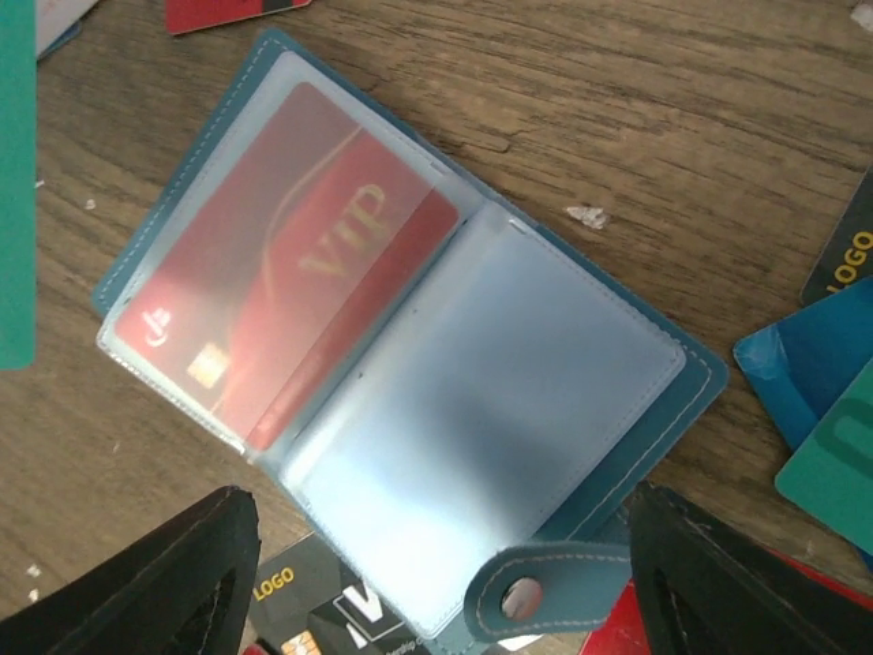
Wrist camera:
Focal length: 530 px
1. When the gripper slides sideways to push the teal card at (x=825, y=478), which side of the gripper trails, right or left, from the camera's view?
Left.
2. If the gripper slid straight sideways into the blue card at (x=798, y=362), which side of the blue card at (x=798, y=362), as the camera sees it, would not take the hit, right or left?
Right.
